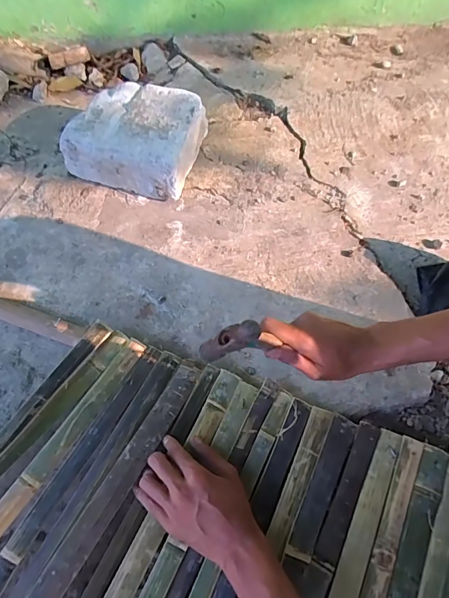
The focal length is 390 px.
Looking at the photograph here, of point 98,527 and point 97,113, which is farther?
point 97,113

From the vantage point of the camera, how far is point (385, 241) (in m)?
0.72

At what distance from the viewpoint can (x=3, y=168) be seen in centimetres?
80.0

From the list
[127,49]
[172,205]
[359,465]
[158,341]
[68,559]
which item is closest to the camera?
[68,559]

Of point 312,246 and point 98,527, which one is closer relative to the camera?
point 98,527

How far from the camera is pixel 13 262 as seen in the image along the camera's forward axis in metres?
0.68

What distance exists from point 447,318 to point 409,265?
28.9 cm

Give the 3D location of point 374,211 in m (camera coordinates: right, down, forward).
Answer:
(0.278, -0.162, 0.762)

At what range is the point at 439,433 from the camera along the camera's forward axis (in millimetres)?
577

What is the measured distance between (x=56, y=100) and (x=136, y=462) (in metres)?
0.84

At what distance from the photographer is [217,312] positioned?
633 millimetres

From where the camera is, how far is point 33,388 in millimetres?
561

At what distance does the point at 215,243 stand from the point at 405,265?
1.099ft

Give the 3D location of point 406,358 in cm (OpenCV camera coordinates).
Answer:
(20.4, 6.8, 45.0)

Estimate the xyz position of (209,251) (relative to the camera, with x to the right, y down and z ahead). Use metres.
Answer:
(-0.029, -0.083, 0.699)

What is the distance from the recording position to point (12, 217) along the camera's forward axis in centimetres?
73.7

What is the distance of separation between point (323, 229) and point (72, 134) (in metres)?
0.47

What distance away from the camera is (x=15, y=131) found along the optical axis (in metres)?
0.85

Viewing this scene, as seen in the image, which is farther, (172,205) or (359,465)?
(172,205)

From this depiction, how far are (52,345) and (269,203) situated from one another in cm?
46.3

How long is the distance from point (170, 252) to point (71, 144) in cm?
26.1

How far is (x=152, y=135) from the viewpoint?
68.5 centimetres

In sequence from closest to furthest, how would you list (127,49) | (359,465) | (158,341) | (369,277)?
(359,465)
(158,341)
(369,277)
(127,49)
